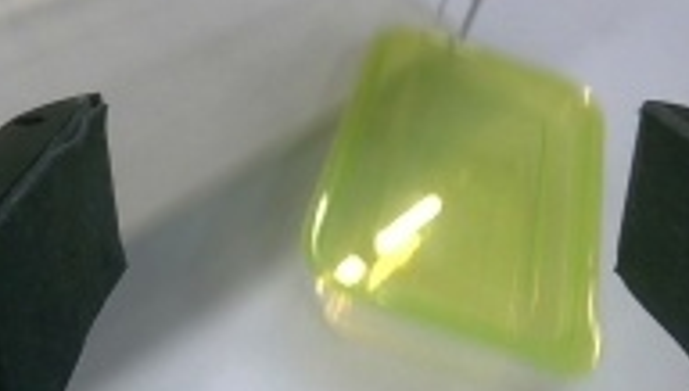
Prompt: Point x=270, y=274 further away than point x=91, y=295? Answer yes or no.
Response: Yes.

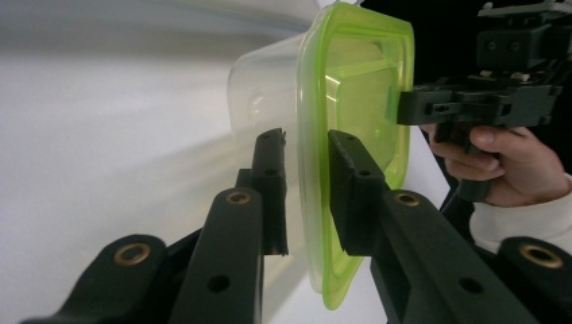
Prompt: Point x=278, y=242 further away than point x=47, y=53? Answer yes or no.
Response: No.

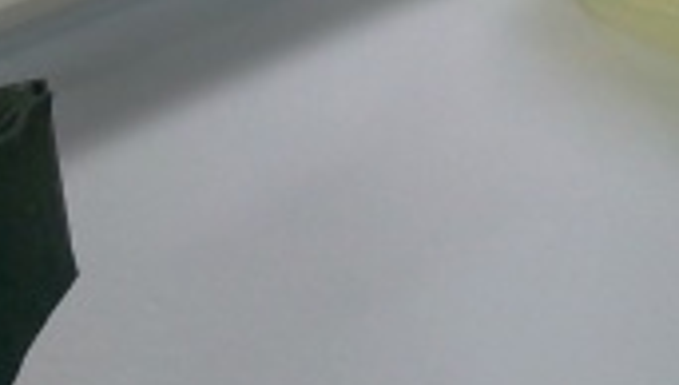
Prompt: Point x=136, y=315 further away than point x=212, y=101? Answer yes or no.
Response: No.

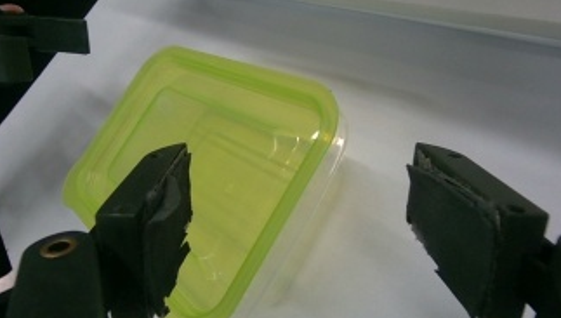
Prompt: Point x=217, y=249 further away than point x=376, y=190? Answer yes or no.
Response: Yes.

